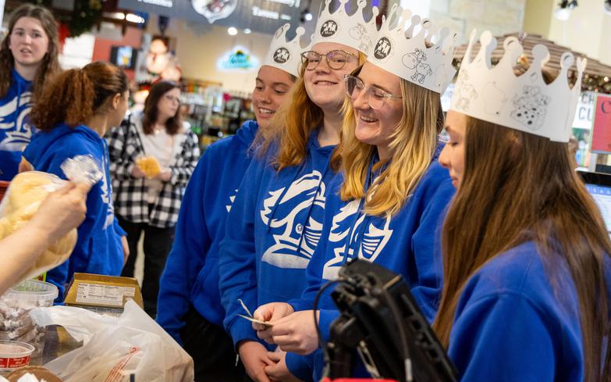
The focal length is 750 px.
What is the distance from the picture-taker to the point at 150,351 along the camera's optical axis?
171 cm

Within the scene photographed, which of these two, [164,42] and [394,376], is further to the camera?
[164,42]

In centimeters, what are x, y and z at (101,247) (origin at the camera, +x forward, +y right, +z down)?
(318, -87, 24)

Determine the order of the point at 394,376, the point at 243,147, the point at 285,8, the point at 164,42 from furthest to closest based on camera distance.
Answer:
the point at 164,42 → the point at 285,8 → the point at 243,147 → the point at 394,376

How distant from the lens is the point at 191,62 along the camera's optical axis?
1404 centimetres

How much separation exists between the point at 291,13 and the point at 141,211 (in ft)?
8.40

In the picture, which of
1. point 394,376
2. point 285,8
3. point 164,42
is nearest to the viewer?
point 394,376

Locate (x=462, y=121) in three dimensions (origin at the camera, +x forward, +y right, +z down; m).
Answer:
(1.48, 0.31, -0.14)

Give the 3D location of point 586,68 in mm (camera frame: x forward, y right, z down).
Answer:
(4378, 1644, -717)

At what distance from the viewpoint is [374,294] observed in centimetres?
101

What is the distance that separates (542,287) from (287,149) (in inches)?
51.9

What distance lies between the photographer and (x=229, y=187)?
110 inches

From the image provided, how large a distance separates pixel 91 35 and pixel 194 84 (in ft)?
6.46

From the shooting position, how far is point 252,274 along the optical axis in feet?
7.99

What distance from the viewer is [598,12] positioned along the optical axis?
26.4 ft

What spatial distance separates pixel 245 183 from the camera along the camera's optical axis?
2535 millimetres

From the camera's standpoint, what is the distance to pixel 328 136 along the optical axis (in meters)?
2.45

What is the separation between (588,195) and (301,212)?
1028 millimetres

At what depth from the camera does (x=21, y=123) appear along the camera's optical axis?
3.89 meters

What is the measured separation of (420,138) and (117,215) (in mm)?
3994

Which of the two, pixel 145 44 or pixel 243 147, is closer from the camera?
pixel 243 147

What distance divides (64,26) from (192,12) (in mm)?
4891
